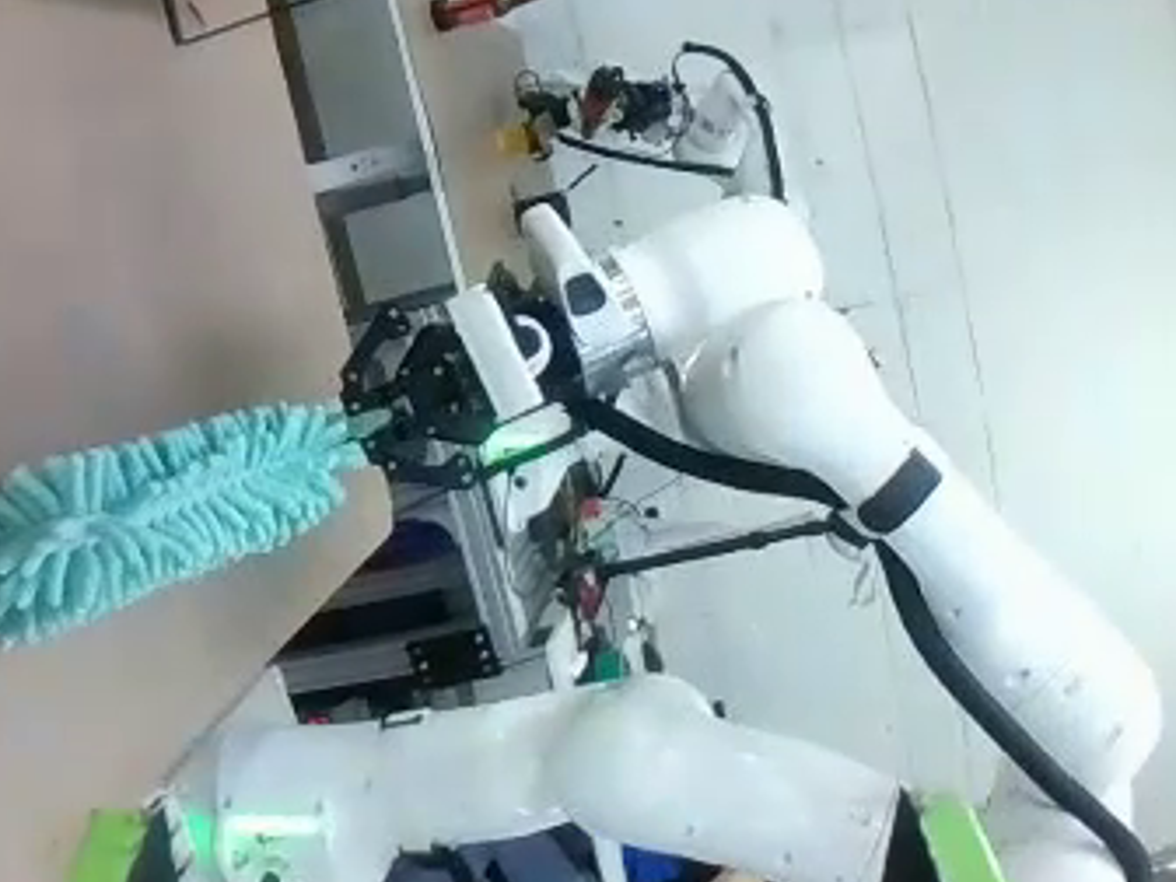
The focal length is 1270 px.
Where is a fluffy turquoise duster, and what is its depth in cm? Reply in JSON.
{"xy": [96, 526], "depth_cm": 54.2}
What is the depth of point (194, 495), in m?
0.60
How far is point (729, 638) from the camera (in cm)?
316.0
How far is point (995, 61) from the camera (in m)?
2.71
